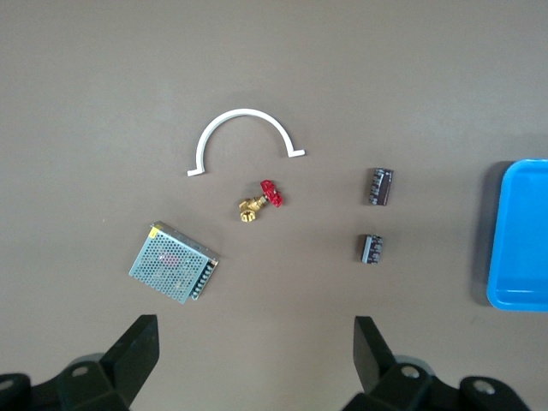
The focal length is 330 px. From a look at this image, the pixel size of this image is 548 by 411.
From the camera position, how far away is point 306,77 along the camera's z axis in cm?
55.1

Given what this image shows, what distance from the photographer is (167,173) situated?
0.581m

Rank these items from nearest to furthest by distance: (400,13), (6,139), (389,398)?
(389,398) < (400,13) < (6,139)

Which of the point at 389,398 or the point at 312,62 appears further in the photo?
the point at 312,62

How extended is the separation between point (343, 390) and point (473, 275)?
33.0 cm

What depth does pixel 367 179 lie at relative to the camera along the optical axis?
0.578 metres

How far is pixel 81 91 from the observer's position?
561 mm

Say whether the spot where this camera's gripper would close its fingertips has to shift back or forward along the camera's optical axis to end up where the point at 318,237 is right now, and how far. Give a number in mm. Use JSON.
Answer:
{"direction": "forward", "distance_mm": 431}

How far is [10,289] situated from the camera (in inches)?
24.45

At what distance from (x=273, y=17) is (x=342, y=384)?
2.215 ft

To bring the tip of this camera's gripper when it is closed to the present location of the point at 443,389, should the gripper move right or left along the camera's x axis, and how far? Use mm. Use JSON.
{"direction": "right", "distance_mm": 63}

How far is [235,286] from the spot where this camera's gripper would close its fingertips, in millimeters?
461

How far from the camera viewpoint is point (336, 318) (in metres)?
0.621

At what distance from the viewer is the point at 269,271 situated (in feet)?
1.993

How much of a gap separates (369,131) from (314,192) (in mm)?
139

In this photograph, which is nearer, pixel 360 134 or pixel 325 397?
pixel 360 134

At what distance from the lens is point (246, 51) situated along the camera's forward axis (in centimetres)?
54.6

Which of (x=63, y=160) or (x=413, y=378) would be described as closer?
(x=413, y=378)

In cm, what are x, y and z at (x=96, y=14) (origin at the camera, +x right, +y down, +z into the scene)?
(-29.7, -31.9, 54.1)

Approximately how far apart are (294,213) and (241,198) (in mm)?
98

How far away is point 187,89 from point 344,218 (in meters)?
0.350

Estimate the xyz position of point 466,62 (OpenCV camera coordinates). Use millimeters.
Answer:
(313, -241, 543)

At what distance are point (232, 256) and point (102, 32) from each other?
437mm

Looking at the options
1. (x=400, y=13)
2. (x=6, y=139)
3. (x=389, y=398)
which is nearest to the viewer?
(x=389, y=398)

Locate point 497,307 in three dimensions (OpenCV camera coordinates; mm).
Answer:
(389, 173, 578)

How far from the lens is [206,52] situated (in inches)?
21.55

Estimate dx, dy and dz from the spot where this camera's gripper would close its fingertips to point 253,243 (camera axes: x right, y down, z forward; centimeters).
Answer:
(-3.1, 0.0, 43.5)
